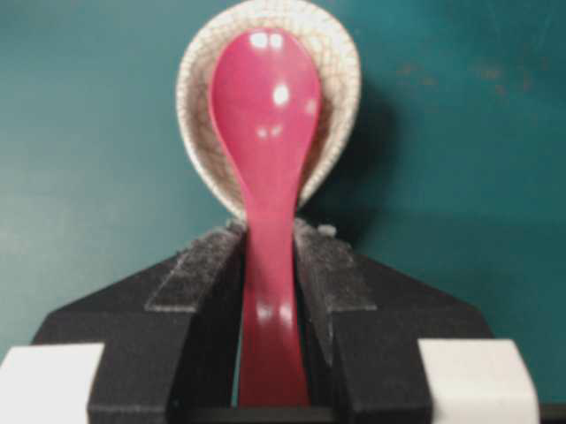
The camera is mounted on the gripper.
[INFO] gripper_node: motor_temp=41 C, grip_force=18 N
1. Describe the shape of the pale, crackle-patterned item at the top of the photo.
It has a rounded outline that narrows toward the bottom, like a teardrop.
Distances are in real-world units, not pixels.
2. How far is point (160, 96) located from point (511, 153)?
about 14.0 centimetres
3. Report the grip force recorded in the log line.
18 N
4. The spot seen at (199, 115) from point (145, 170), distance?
about 3.5 centimetres
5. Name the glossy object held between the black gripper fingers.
It is a spoon.
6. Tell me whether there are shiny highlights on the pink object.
Yes, bright reflections show on its glossy surface.
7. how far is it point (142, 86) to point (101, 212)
about 5.8 centimetres
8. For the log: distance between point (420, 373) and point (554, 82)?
about 18.7 centimetres
